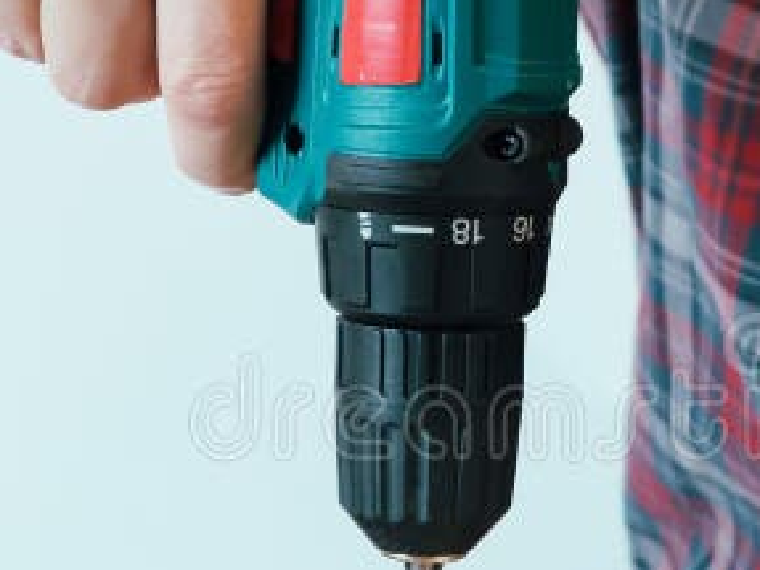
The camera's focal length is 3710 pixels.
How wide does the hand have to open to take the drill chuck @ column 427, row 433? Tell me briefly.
roughly 0.038 meters

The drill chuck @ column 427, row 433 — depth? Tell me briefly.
Roughly 0.768 meters from the viewpoint.

